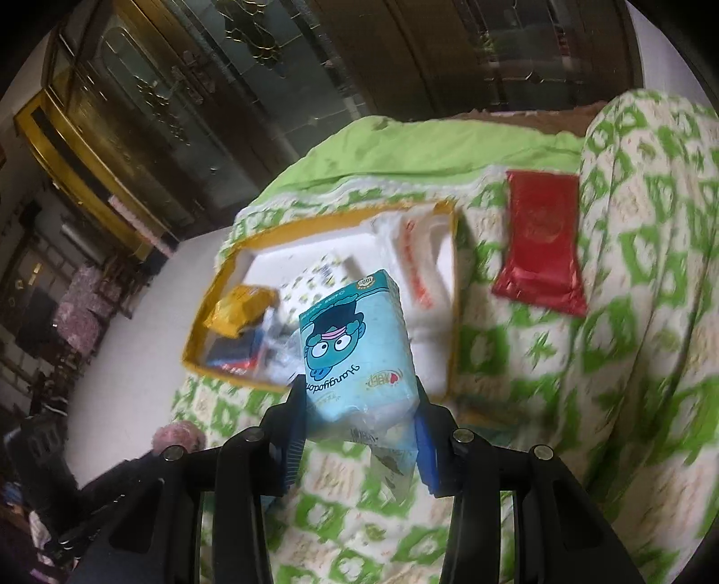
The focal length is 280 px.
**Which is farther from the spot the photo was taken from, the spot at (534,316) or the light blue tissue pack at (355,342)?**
The spot at (534,316).

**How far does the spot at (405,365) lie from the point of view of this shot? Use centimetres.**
About 9.6 cm.

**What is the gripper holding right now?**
It is holding a light blue pack with a cartoon face on it.

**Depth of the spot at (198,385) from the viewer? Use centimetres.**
About 30.8 cm.

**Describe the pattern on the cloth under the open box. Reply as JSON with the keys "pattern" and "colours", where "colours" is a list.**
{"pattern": "leafy patches", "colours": ["green", "white"]}

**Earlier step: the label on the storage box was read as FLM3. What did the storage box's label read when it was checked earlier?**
It read FLM3.

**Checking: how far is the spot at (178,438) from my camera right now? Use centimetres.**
About 16.8 cm.

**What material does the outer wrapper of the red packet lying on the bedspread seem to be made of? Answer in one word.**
Plastic

